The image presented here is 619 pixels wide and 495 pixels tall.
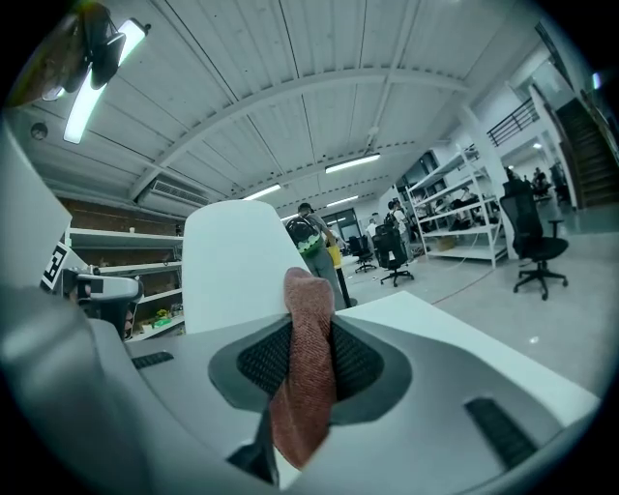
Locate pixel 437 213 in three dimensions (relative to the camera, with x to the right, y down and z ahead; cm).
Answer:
(284.8, -68.3, 264.4)

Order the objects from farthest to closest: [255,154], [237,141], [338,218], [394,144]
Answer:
[338,218] → [394,144] → [255,154] → [237,141]

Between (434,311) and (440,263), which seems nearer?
(434,311)

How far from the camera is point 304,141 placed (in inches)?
88.27

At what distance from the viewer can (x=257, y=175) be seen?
285.5cm

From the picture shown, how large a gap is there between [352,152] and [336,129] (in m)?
0.943

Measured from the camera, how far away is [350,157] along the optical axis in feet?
9.785

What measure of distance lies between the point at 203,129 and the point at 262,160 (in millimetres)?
1284

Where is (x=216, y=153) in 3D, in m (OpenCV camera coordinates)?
(-1.486, -1.420, 1.844)

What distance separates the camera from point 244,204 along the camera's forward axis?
0.548 feet

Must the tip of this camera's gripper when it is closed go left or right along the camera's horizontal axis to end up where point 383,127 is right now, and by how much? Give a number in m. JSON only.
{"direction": "right", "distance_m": 1.379}

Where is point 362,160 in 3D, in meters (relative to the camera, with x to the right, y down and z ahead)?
(1.020, -1.643, 2.593)

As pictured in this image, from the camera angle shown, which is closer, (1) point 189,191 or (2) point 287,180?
(1) point 189,191

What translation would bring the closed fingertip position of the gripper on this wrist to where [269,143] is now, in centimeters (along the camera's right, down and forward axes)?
(-67.1, -169.0, 196.5)

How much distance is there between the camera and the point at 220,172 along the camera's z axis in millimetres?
2325

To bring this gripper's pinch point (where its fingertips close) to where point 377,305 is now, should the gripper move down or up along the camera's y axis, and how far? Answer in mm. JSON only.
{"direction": "down", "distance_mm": 199}

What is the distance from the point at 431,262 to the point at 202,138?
4.612m

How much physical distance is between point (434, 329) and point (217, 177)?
11.083 ft

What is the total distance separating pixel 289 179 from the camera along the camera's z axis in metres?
3.126

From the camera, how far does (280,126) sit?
1.776m

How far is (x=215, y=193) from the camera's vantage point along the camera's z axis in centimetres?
284.7

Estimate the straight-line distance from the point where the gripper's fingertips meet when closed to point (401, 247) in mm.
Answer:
2814

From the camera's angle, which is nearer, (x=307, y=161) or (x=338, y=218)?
(x=307, y=161)

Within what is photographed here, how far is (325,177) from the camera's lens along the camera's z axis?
3802mm

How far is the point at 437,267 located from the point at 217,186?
15.840ft

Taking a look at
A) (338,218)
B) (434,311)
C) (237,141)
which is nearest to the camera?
(434,311)

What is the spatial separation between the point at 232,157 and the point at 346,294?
290.5 centimetres
